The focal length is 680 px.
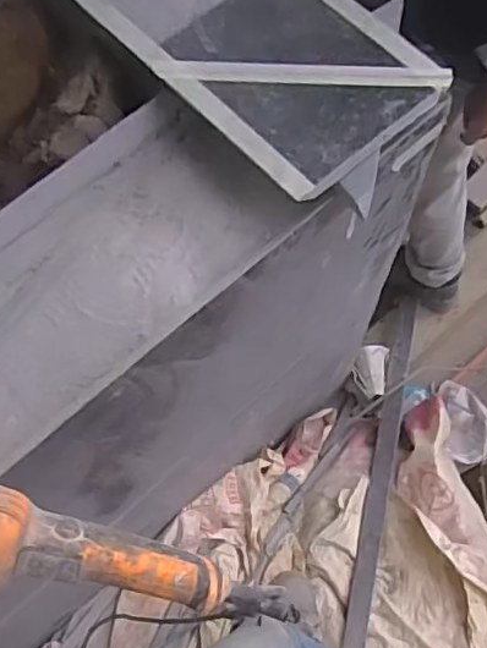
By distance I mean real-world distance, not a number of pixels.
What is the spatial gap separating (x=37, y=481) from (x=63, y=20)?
0.547m

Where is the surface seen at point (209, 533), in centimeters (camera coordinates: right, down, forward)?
(-6.5, 40.9, 127.5)

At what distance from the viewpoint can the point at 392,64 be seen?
29.73 inches

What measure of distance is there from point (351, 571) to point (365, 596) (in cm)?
5.5

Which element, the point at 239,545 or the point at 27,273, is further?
the point at 239,545

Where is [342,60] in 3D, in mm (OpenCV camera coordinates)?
(104, -272, 759)

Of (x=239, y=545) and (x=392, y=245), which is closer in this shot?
(x=392, y=245)

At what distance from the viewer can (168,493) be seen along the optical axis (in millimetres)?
1136

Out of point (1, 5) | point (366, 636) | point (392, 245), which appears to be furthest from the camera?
point (366, 636)

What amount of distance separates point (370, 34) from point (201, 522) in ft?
2.885

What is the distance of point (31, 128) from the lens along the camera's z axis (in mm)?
852

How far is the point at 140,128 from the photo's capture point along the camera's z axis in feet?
2.572

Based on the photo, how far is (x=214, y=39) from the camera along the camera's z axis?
2.523 feet

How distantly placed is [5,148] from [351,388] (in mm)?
961

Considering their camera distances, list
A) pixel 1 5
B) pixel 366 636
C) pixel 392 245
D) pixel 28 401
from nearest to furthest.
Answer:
pixel 28 401, pixel 1 5, pixel 392 245, pixel 366 636

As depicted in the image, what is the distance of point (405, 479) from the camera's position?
4.605 ft

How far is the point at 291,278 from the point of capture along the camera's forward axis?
2.623ft

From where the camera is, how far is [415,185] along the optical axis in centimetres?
89.7

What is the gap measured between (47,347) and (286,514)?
88.6 cm

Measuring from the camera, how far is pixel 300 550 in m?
1.370

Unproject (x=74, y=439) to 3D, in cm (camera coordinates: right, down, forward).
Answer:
(-17.0, 11.7, 67.0)

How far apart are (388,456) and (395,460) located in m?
0.018

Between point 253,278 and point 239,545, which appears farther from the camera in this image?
point 239,545
